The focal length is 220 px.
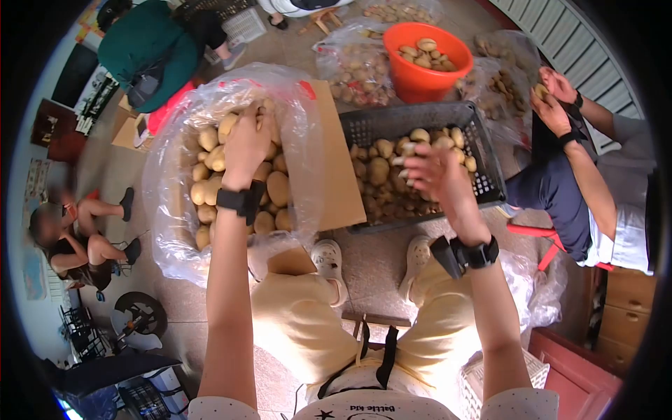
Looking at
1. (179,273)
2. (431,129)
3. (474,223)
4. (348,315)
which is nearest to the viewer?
(474,223)

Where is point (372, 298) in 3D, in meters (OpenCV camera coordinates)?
(0.144, 0.292, 0.777)

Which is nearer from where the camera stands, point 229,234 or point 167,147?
point 229,234

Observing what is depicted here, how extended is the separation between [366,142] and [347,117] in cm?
17.1

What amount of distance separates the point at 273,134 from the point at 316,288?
0.342 metres

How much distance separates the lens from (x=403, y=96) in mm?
811

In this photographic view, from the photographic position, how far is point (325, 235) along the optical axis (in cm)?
82.5

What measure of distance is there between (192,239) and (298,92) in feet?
1.325

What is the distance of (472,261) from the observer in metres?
0.242

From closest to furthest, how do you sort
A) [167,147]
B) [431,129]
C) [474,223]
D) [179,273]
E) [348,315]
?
1. [474,223]
2. [179,273]
3. [167,147]
4. [431,129]
5. [348,315]

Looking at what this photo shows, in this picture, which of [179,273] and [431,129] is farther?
[431,129]

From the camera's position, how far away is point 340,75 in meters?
0.805

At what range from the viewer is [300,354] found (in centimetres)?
34.6

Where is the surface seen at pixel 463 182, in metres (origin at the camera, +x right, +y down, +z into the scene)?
(0.166, -0.050, 0.238)

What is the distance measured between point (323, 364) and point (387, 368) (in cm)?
13.9

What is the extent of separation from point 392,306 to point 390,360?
0.373m

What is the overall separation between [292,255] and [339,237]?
0.418m

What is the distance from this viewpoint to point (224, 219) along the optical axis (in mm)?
248

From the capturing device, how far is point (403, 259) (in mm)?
787

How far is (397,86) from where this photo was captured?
0.763 metres

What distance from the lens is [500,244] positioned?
71.2 centimetres

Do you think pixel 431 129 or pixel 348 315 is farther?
pixel 348 315

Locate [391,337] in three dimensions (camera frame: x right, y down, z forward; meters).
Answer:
(0.148, 0.301, 0.489)
